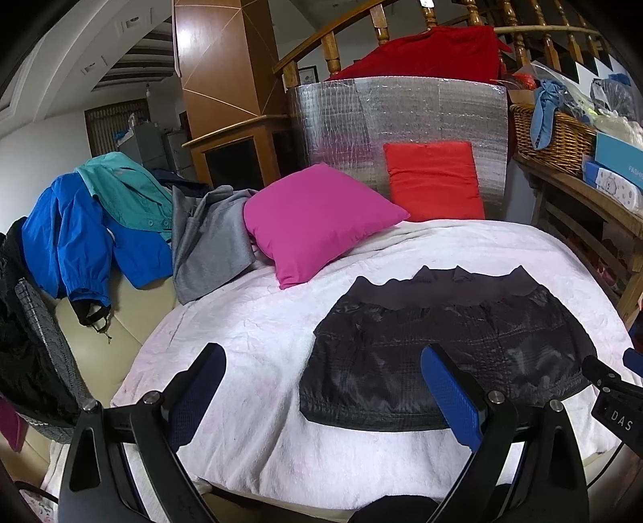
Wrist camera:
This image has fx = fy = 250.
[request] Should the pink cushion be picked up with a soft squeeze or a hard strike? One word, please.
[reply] Squeeze
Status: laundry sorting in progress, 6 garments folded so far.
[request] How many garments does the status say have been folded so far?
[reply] The status says 6 garments have been folded so far.
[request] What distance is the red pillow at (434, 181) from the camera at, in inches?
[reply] The distance from the camera to the red pillow at (434, 181) is 34.3 inches.
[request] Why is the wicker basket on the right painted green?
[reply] It isn't green; it's brown.
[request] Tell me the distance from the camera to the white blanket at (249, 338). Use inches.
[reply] From the look of it, the white blanket at (249, 338) is 19.2 inches from the camera.
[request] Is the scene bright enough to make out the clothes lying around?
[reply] Yes, the scene is lit well enough to see the clothes clearly.
